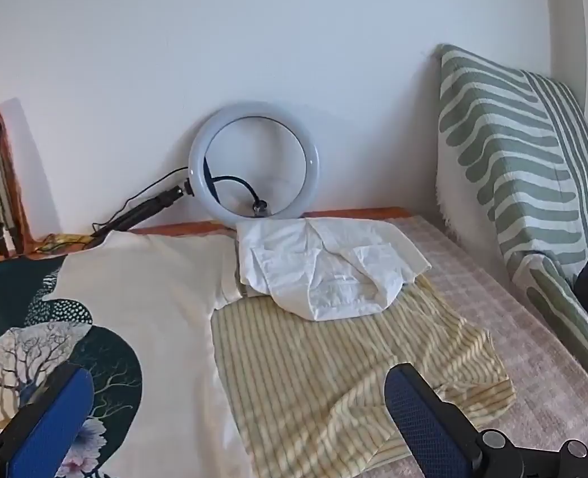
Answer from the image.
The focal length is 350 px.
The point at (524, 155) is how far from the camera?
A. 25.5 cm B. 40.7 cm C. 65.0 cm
C
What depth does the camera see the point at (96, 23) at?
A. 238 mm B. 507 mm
B
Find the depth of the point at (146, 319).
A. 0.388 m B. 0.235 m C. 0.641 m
A
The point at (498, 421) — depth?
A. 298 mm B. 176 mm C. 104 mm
A
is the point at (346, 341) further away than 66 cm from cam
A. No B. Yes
A
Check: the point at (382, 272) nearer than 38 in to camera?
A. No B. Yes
B
